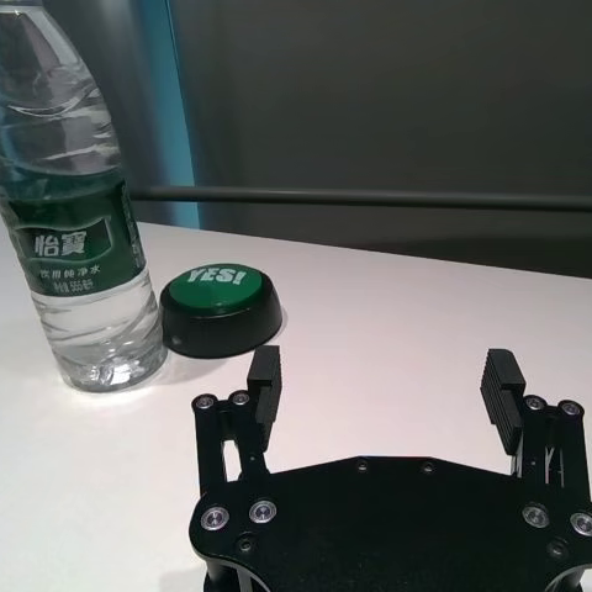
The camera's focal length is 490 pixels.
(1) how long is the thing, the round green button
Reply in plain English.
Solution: About 0.06 metres, I think.
